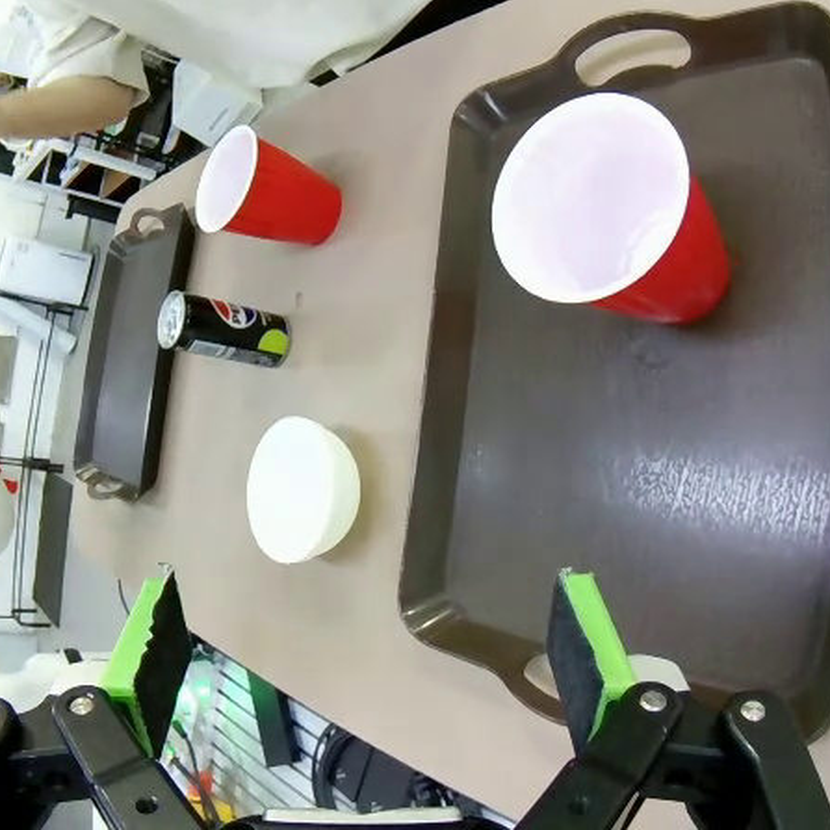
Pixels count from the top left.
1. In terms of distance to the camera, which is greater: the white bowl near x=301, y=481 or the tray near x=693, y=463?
white bowl
